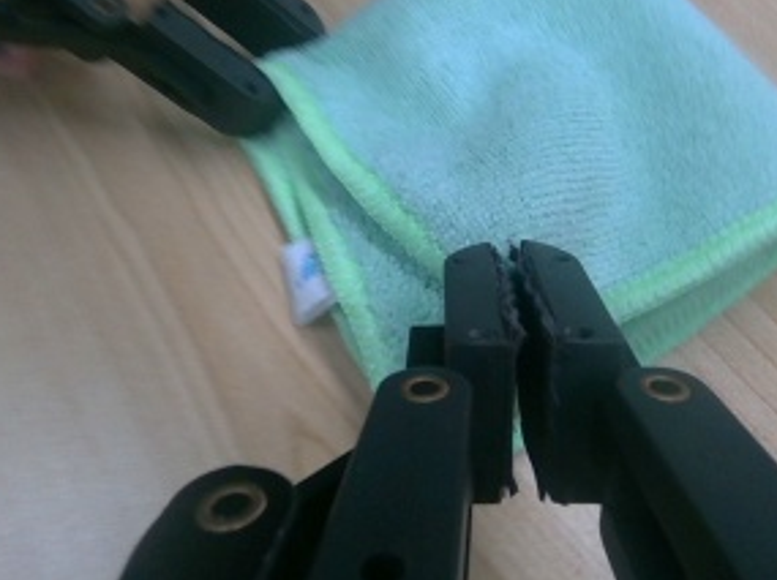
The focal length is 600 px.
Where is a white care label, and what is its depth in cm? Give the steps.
Location: (312, 295)
Edge pixels: (301, 240), (316, 318)
Span in pixels = √((316 - 301)² + (318 - 240)²) = 79 px
Actual span ≈ 2.0 cm
Distance = focal length · actual span / span in pixels = 600 · 2.0 / 79 = 15.2 cm
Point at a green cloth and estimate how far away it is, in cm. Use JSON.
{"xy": [530, 102], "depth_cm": 14.5}
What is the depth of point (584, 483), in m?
0.075
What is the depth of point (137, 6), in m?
0.204
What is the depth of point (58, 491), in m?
0.132
